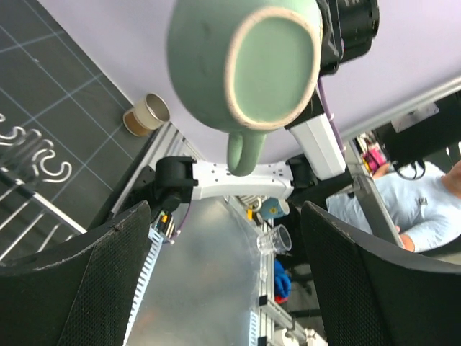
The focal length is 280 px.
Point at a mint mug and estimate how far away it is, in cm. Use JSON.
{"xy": [243, 57], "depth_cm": 10.9}
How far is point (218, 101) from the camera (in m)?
0.122
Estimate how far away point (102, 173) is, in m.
0.540
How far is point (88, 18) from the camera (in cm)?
62.1
